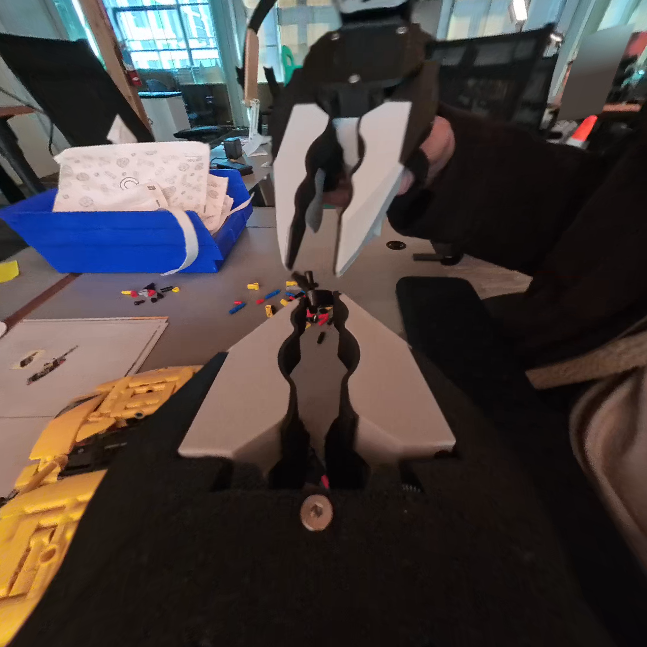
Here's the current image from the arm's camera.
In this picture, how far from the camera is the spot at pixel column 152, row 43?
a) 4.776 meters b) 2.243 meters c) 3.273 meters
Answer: a
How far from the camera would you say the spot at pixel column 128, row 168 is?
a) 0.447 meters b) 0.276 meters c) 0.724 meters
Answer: a
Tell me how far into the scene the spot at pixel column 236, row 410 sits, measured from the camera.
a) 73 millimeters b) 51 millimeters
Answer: a
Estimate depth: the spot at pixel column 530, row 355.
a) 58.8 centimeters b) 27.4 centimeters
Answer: b
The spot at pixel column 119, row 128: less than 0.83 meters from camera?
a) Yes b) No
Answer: a
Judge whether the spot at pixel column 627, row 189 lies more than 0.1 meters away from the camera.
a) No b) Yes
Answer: b
